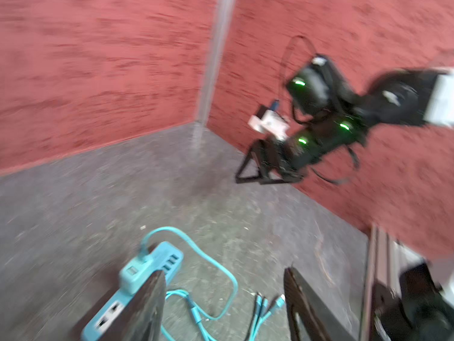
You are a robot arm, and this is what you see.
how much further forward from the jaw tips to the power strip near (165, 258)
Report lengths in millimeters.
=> Approx. 183mm.
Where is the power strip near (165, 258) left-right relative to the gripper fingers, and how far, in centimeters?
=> For the power strip near (165, 258): 10.2cm to the left.
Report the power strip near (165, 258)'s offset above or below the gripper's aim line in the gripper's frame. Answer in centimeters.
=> The up/down move of the end effector in its own frame that lines it up with the power strip near (165, 258) is 20.9cm down.
